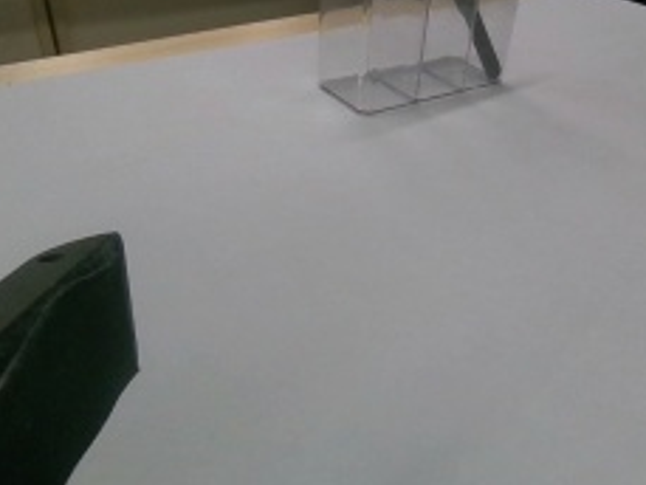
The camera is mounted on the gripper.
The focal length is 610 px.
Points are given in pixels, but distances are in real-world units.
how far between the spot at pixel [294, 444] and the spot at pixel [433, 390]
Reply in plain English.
The distance separating the spot at pixel [294, 444] and the spot at pixel [433, 390] is roughly 2.0 inches.
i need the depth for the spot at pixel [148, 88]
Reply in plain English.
From the lens, the spot at pixel [148, 88] is about 15.9 inches away.
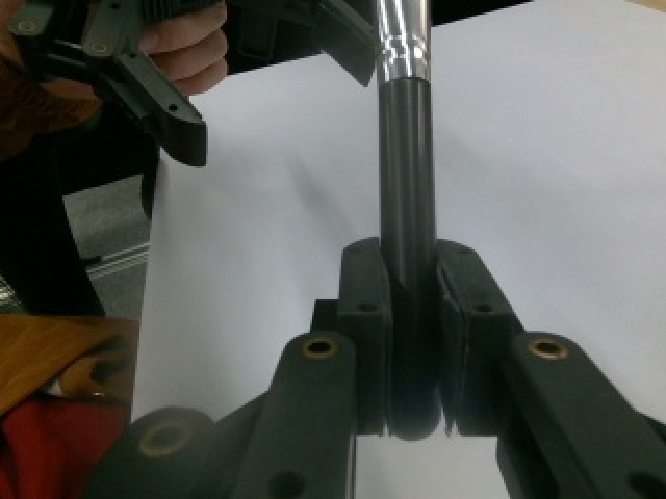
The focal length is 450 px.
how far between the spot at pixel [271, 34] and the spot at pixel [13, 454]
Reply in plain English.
The distance separating the spot at pixel [271, 34] and the spot at pixel [13, 454] is roughly 10.0 inches.
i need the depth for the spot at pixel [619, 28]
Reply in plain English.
From the lens, the spot at pixel [619, 28] is about 16.3 inches away.
